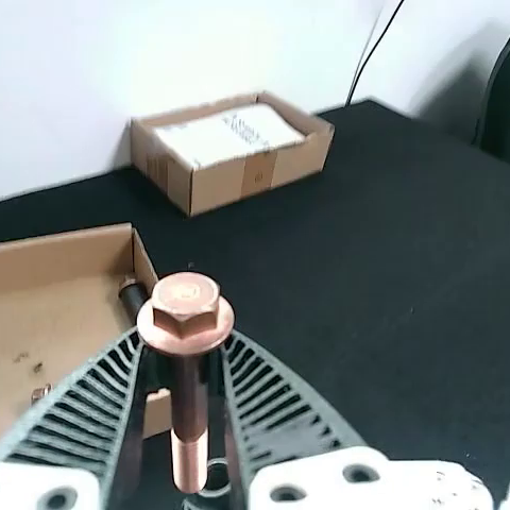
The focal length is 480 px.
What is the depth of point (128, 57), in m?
0.461
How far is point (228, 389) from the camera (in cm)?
9.7
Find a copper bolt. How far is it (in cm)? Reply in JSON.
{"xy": [186, 319], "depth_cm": 10.8}
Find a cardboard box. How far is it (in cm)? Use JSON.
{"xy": [201, 190], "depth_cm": 44.8}
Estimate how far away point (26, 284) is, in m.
0.346
